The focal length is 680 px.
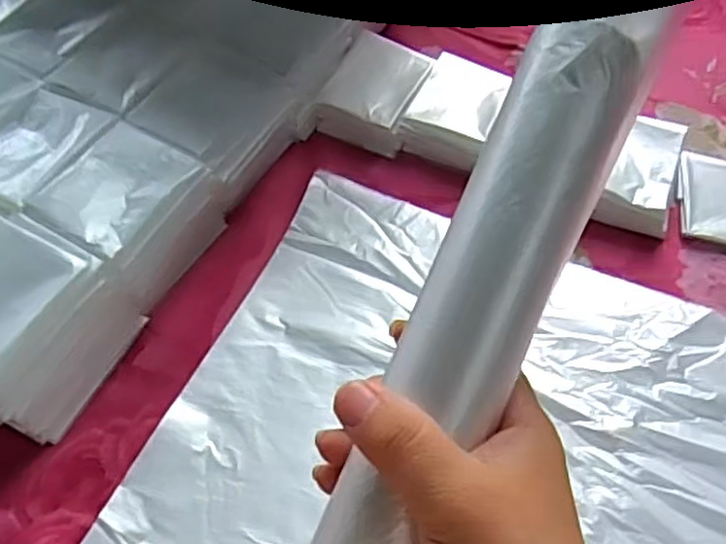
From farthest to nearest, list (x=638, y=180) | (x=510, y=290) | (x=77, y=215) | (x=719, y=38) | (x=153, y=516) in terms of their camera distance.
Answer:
(x=719, y=38)
(x=638, y=180)
(x=77, y=215)
(x=153, y=516)
(x=510, y=290)

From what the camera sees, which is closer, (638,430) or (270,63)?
(638,430)

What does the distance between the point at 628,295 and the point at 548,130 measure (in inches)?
9.35

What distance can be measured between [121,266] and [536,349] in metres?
0.244

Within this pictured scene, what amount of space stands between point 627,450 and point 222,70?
1.135 feet

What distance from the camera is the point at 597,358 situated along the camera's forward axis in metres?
0.401

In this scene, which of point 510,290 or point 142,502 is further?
point 142,502

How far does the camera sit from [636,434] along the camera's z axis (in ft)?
1.226

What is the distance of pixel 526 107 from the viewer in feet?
0.756

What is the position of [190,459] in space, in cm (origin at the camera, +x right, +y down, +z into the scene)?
(-9.2, 10.0, 36.9)

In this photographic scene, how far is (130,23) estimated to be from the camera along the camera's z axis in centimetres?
48.7

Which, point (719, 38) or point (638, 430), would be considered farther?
point (719, 38)

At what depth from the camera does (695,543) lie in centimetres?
34.3

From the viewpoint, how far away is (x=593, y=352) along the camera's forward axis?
15.92 inches

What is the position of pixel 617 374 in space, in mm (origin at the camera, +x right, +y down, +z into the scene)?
(149, 60, 395)

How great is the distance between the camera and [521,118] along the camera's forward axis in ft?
0.756

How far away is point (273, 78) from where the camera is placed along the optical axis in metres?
0.464

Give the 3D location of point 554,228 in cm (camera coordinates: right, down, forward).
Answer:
(6.5, -1.5, 22.8)

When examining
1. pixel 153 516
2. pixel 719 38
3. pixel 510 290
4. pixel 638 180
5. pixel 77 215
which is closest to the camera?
pixel 510 290

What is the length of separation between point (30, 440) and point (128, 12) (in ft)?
0.982

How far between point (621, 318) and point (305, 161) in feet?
0.789

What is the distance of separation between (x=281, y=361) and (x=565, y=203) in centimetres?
22.2

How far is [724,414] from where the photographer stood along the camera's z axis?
0.380 m
